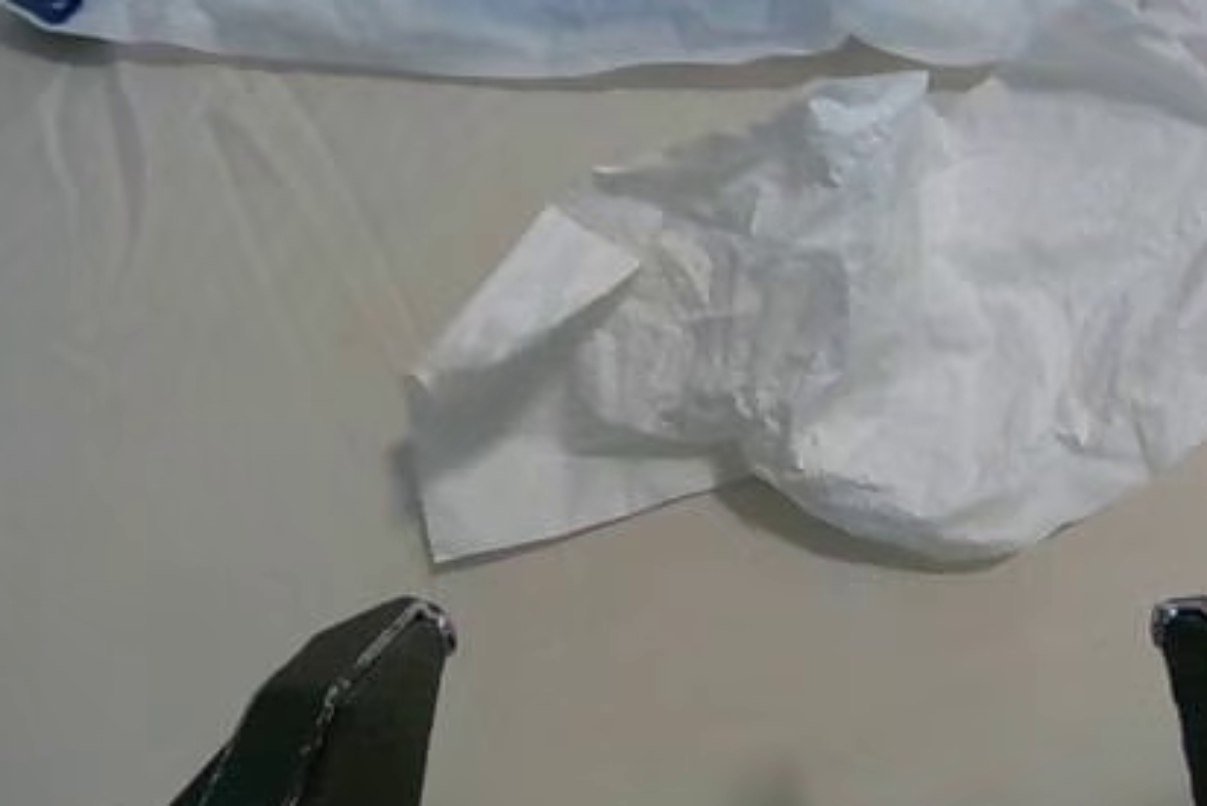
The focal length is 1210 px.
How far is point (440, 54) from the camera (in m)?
0.281
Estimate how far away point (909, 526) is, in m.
0.204
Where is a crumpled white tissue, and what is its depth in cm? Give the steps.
Position in the image: (915, 356)
Edges: (882, 546), (885, 77)
Size in pixels = √((885 − 882)² + (546 − 77)²) = 469 px
Physical size ≈ 7.7 cm
Distance = focal length × physical size / size in pixels = 1210 × 7.7 / 469 = 19.9 cm
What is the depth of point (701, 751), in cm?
21.5
